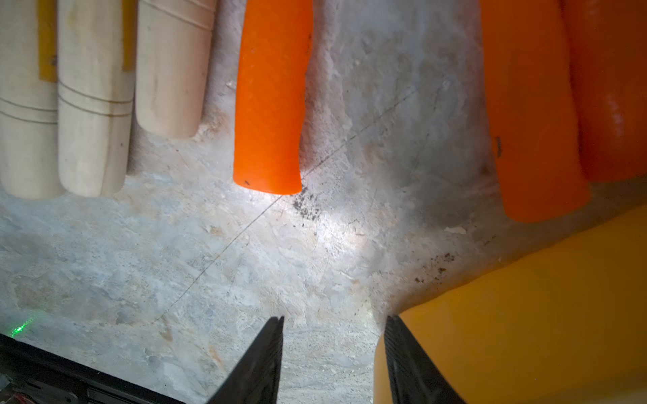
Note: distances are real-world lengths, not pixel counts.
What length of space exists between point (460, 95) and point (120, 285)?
25.2cm

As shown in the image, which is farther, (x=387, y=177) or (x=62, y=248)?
(x=62, y=248)

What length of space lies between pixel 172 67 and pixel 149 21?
0.014 metres

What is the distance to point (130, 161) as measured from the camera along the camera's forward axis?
128 millimetres

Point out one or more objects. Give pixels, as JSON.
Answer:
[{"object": "yellow-orange storage box", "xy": [525, 314]}]

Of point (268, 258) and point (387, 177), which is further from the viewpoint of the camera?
point (268, 258)

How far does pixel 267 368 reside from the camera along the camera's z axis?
0.078 m

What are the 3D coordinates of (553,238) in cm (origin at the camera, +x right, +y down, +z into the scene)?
(11.8, 1.9, 11.9)

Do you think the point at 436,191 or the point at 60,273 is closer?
the point at 436,191

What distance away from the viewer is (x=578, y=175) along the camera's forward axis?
0.298ft

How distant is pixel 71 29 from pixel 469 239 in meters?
0.194

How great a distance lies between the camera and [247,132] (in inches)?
3.66

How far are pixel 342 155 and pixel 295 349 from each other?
0.152 meters

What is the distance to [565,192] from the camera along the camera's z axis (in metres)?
0.092

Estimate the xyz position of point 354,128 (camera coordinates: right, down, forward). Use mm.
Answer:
(12, -32, 108)

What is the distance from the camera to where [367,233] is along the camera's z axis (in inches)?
5.16

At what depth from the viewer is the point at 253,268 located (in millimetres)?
151

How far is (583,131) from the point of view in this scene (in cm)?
8.8
